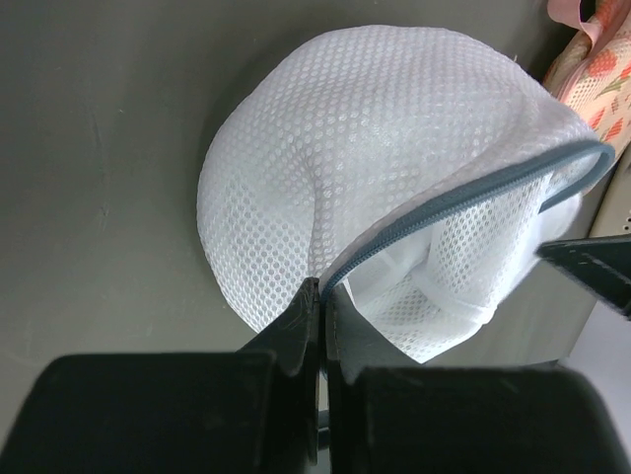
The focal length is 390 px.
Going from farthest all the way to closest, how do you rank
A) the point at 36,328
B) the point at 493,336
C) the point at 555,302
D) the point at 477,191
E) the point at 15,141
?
the point at 555,302
the point at 493,336
the point at 36,328
the point at 15,141
the point at 477,191

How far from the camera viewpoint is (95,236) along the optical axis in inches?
6.45

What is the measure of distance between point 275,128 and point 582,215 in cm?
48.1

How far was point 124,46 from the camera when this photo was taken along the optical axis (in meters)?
0.15

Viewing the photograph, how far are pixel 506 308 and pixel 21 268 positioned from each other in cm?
45.2

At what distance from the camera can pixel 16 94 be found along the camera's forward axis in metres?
0.13

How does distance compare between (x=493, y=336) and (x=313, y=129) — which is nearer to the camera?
(x=313, y=129)

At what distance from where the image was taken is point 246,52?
0.17 metres

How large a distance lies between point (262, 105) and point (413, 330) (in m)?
0.12

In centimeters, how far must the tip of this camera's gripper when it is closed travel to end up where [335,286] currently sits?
2.1

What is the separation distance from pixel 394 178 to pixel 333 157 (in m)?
0.02

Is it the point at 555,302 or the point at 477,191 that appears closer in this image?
the point at 477,191

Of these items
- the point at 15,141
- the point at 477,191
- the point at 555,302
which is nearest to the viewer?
the point at 477,191

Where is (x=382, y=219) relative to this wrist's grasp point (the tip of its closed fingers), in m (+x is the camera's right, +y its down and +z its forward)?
(0.019, -0.025, -0.027)

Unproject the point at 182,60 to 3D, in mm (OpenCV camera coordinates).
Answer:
(-57, -74, 159)

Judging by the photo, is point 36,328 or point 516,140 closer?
point 516,140

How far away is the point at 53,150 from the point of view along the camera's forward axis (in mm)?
144

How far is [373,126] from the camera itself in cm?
12.9

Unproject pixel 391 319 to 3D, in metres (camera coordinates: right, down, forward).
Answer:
(0.032, 0.037, 0.174)

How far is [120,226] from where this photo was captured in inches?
6.64

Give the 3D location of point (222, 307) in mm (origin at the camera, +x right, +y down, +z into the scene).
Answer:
(-55, 39, 215)

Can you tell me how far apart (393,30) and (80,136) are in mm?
133

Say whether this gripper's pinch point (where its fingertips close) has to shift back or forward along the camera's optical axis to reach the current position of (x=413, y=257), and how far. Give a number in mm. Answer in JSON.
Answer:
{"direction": "forward", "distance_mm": 25}

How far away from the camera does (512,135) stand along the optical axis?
12.3 cm

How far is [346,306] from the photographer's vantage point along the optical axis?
111mm

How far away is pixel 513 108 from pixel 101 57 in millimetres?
149

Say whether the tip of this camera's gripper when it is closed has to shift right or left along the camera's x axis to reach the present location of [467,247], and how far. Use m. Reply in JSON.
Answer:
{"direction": "right", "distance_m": 0.062}
